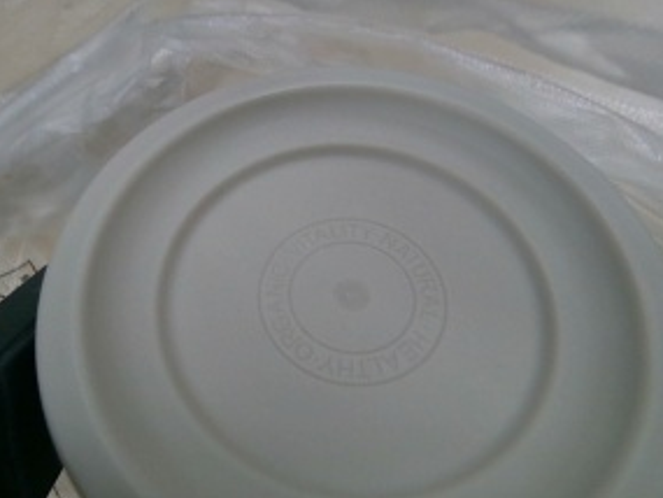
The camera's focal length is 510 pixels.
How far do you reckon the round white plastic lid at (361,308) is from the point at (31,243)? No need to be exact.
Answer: 146 mm
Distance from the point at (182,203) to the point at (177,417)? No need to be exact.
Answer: 31 mm
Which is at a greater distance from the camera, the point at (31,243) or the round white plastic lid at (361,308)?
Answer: the point at (31,243)
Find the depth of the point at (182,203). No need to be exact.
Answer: 74 mm
